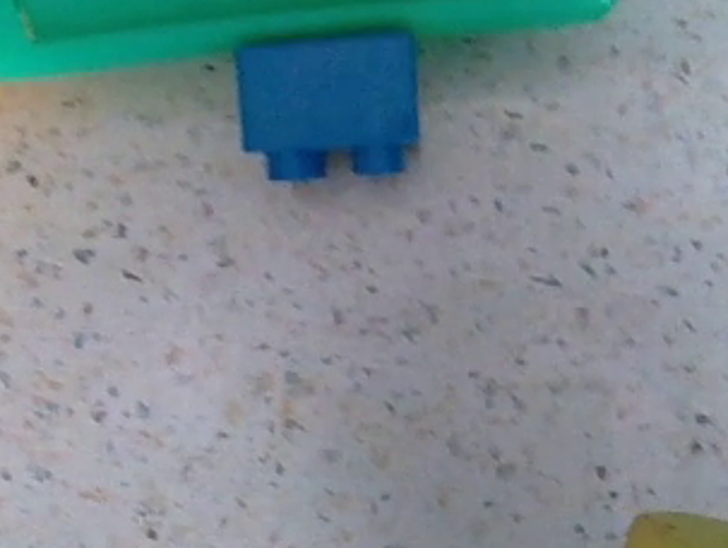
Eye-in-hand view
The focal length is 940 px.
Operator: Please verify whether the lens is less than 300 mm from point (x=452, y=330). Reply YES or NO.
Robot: YES
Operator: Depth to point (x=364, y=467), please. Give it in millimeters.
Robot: 194 mm
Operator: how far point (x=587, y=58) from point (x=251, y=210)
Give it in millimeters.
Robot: 75 mm
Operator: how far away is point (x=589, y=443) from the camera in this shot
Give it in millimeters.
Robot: 191 mm
